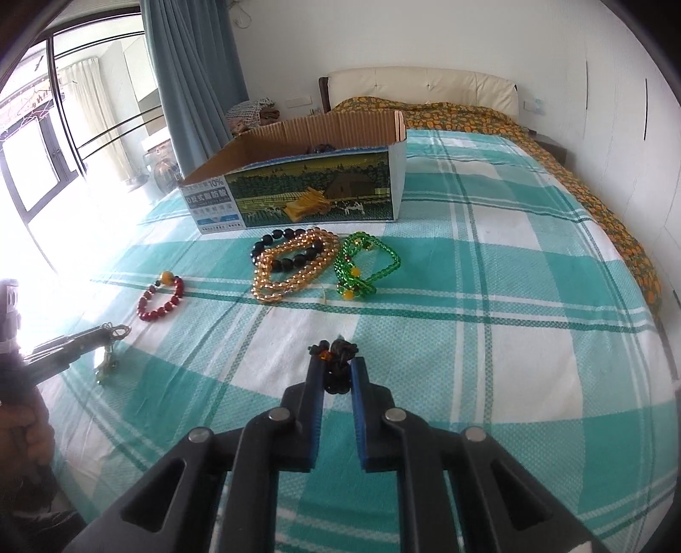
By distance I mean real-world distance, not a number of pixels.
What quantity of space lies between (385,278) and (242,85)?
284.4cm

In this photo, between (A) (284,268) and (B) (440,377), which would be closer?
(B) (440,377)

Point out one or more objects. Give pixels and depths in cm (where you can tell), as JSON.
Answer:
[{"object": "dark cord pendant", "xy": [336, 353]}, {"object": "gold bead necklace", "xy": [294, 267]}, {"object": "teal checked bed cover", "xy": [489, 298], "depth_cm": 18.4}, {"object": "green bead necklace", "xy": [361, 267]}, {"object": "open cardboard box", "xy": [298, 196], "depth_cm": 26.9}]

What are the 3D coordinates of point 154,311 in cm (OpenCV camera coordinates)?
(-19.4, 1.8, 23.2)

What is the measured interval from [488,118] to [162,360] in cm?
232.5

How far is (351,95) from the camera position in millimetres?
1741

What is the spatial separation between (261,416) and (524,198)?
387 mm

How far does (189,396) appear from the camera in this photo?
16.8 cm

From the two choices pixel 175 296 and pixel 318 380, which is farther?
pixel 175 296

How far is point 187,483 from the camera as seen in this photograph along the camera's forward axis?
0.045 m

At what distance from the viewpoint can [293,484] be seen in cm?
12.0

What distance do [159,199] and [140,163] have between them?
55.0cm

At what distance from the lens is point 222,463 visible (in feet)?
0.206

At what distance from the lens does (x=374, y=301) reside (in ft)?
0.667

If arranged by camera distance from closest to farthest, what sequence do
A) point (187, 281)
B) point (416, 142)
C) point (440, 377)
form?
point (440, 377) < point (187, 281) < point (416, 142)

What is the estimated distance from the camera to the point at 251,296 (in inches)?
9.13

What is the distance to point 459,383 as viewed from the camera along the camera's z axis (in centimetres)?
14.5

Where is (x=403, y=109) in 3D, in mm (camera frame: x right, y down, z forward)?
(526, -1426, 1599)
